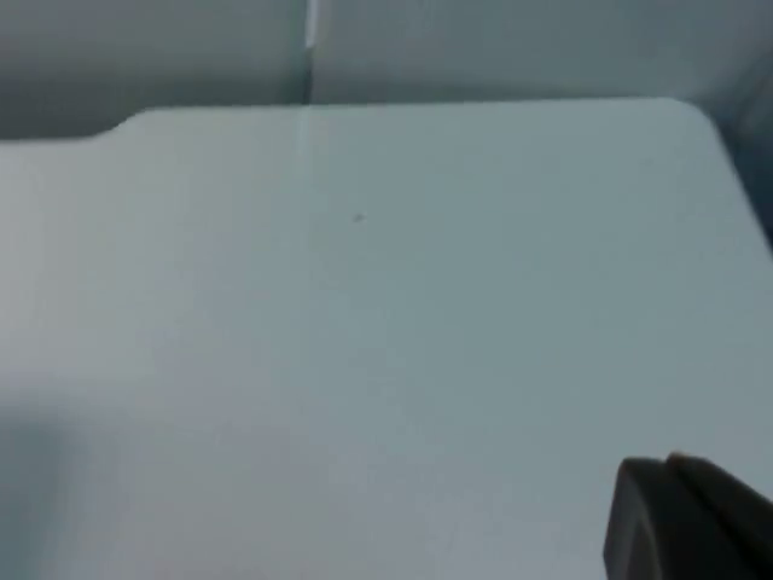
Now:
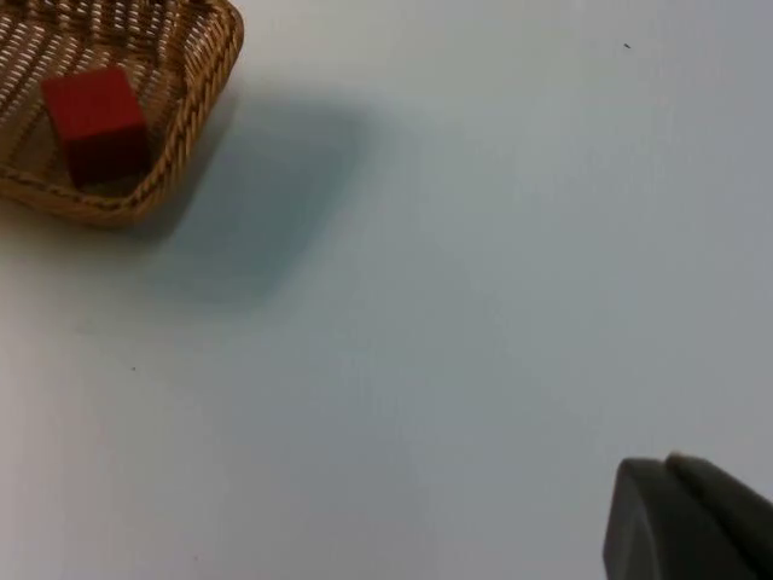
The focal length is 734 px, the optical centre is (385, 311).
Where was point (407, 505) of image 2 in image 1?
out of view
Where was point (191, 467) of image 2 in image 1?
out of view
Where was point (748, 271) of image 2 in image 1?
[512, 513]
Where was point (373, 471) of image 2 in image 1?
out of view
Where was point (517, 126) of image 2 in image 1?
[244, 375]
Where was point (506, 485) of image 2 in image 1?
out of view
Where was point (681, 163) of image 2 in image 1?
[426, 382]
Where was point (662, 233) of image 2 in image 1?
[419, 486]
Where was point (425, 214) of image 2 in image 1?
[149, 539]
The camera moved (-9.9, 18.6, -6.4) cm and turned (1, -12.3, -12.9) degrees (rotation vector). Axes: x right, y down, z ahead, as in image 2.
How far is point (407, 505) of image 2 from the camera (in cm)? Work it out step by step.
Same point in image 1: out of view, so can't triangulate
Depth by eye ≈ 39.4 cm
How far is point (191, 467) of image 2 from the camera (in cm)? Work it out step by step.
Same point in image 1: out of view, so can't triangulate
Depth by eye ≈ 40.5 cm
